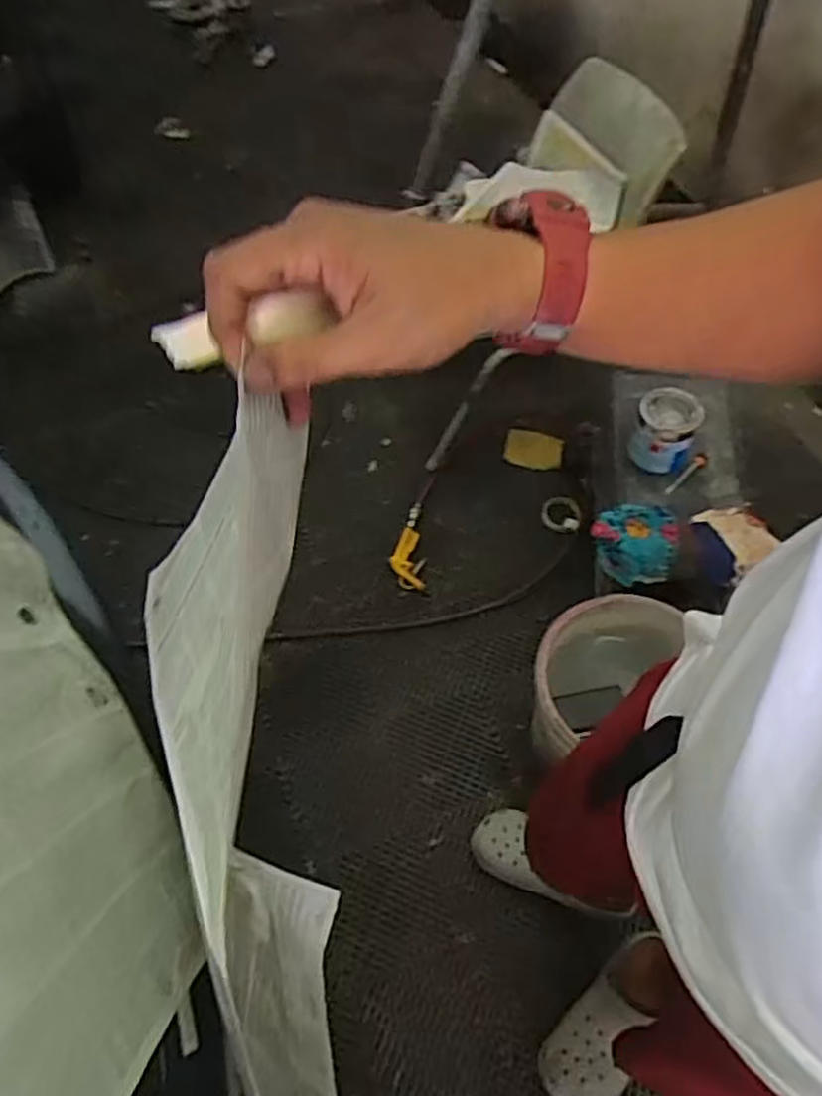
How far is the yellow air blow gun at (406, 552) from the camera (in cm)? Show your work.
Edge pixels: (417, 501), (419, 592)
Actual size ≈ 20.5 cm
Size in the image = √((419 − 417)² + (592 − 501)²) = 91 px
Focal length ≈ 750 px
Depth = focal length × actual size ÷ size in the image = 750 × 20.5 ÷ 91 = 169.0 cm
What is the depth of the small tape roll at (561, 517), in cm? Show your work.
Edge pixels: (540, 515), (581, 515)
Actual size ≈ 9.7 cm
Size in the image = 581 − 540 = 41 px
Depth = focal length × actual size ÷ size in the image = 750 × 9.7 ÷ 41 = 177.4 cm
